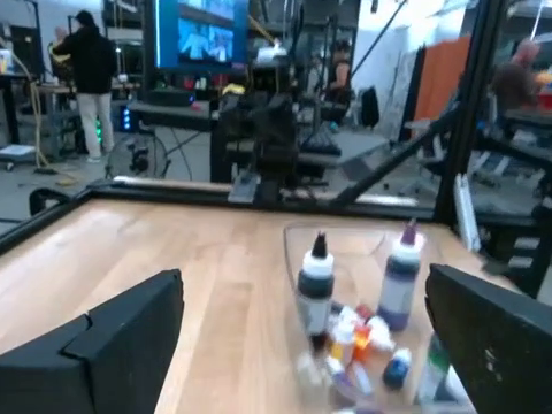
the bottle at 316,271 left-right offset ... right 3.4cm
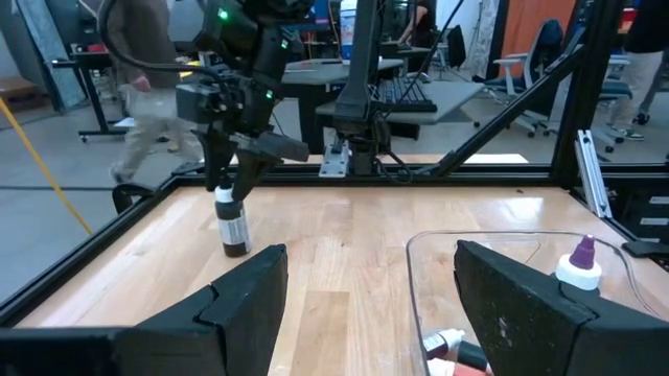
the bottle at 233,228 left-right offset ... left 14.5cm
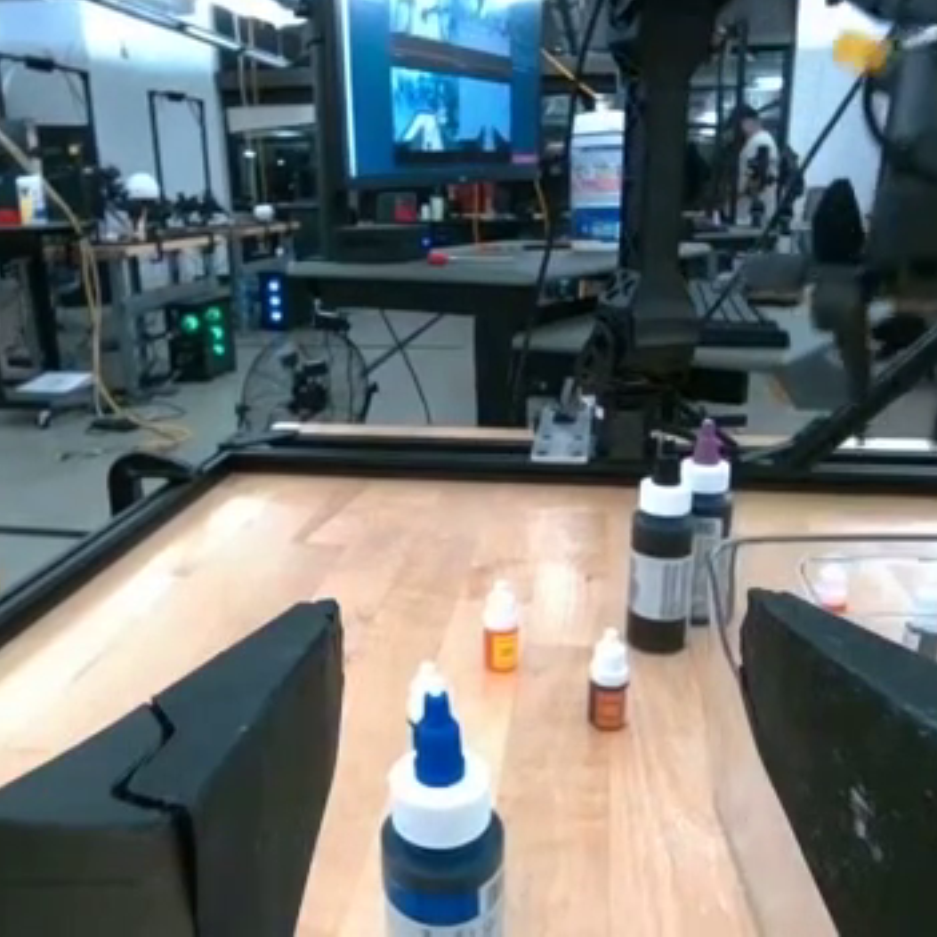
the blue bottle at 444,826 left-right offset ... left 1.4cm
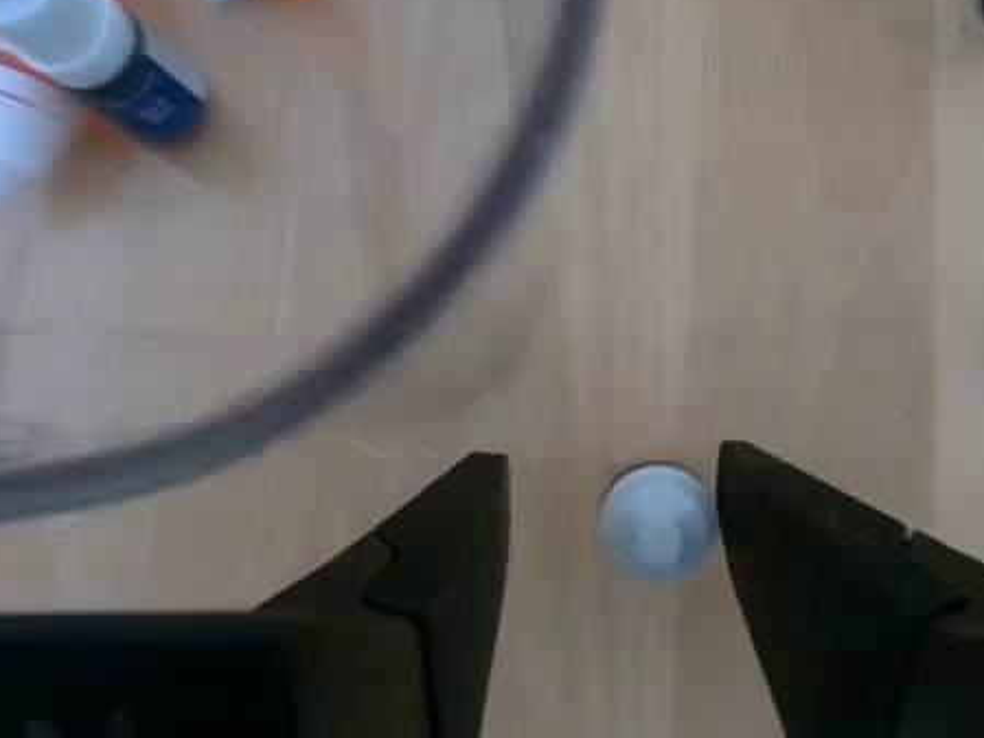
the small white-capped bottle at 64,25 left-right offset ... left 9.1cm
